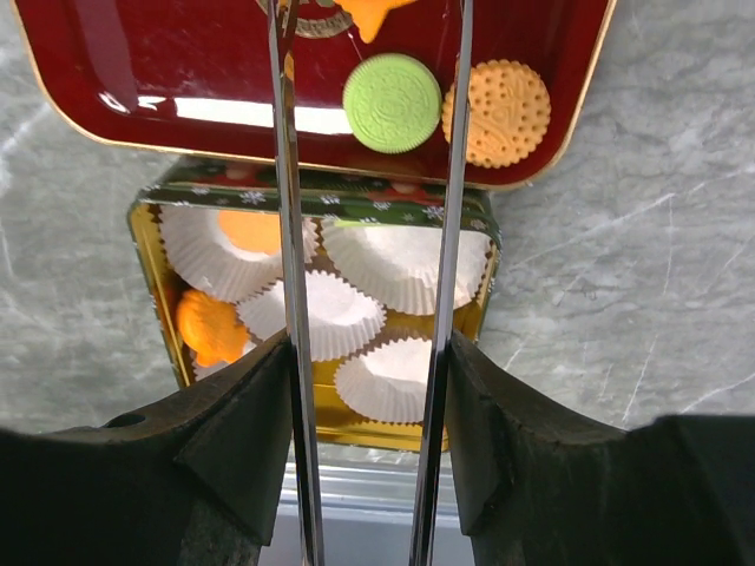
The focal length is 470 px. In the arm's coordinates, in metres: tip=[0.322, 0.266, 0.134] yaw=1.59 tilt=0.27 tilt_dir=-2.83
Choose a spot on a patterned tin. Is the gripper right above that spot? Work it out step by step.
Patterned tin: pixel (354, 203)
Spot straight below the gripper: (396, 185)
Offset right in the picture ≈ -0.015 m
Offset up in the picture ≈ 0.010 m (measured in the arm's xy plane; from this camera angle, the point appears below the landing spot)
Picture right, in the arm's axes = (cos(yaw), sin(yaw)) = (cos(1.59), sin(1.59)) = (-0.019, 1.000)
Picture up, in the arm's axes = (-sin(yaw), cos(yaw)) = (-1.000, -0.019)
Move = offset right × picture right + offset up × picture up = -0.015 × (-0.019, 1.000) + 0.010 × (-1.000, -0.019) = (-0.010, -0.015) m
Target = tip + move = (0.322, 0.266) + (-0.010, -0.015) = (0.312, 0.251) m
Distance to move = √((-0.010)² + (-0.015)²) = 0.018 m
Lined up (within 0.02 m)? 0.018 < 0.02, so yes
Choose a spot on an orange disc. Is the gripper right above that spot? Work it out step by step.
Orange disc: pixel (251, 231)
Spot straight below the gripper: (396, 185)
Offset right in the picture ≈ -0.074 m
Offset up in the picture ≈ -0.020 m
Picture right, in the arm's axes = (cos(yaw), sin(yaw)) = (cos(1.59), sin(1.59)) = (-0.019, 1.000)
Picture up, in the arm's axes = (-sin(yaw), cos(yaw)) = (-1.000, -0.019)
Move = offset right × picture right + offset up × picture up = -0.074 × (-0.019, 1.000) + (-0.020) × (-1.000, -0.019) = (0.021, -0.074) m
Target = tip + move = (0.322, 0.266) + (0.021, -0.074) = (0.343, 0.192) m
Distance to move = √(0.021² + (-0.074)²) = 0.077 m
Lined up (within 0.02 m)? 0.077 ≥ 0.02, so no
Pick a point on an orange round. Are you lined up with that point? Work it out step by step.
Orange round: pixel (496, 112)
Spot straight below the gripper: (396, 185)
Offset right in the picture ≈ 0.046 m
Offset up in the picture ≈ 0.043 m
Picture right, in the arm's axes = (cos(yaw), sin(yaw)) = (cos(1.59), sin(1.59)) = (-0.019, 1.000)
Picture up, in the arm's axes = (-sin(yaw), cos(yaw)) = (-1.000, -0.019)
Move = offset right × picture right + offset up × picture up = 0.046 × (-0.019, 1.000) + 0.043 × (-1.000, -0.019) = (-0.044, 0.045) m
Target = tip + move = (0.322, 0.266) + (-0.044, 0.045) = (0.278, 0.311) m
Distance to move = √((-0.044)² + 0.045²) = 0.063 m
Lined up (within 0.02 m)? 0.063 ≥ 0.02, so no
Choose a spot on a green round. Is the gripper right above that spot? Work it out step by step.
Green round: pixel (392, 101)
Spot straight below the gripper: (396, 185)
Offset right in the picture ≈ -0.001 m
Offset up in the picture ≈ 0.046 m
Picture right, in the arm's axes = (cos(yaw), sin(yaw)) = (cos(1.59), sin(1.59)) = (-0.019, 1.000)
Picture up, in the arm's axes = (-sin(yaw), cos(yaw)) = (-1.000, -0.019)
Move = offset right × picture right + offset up × picture up = -0.001 × (-0.019, 1.000) + 0.046 × (-1.000, -0.019) = (-0.046, -0.002) m
Target = tip + move = (0.322, 0.266) + (-0.046, -0.002) = (0.276, 0.264) m
Distance to move = √((-0.046)² + (-0.002)²) = 0.046 m
Lined up (within 0.02 m)? 0.046 ≥ 0.02, so no
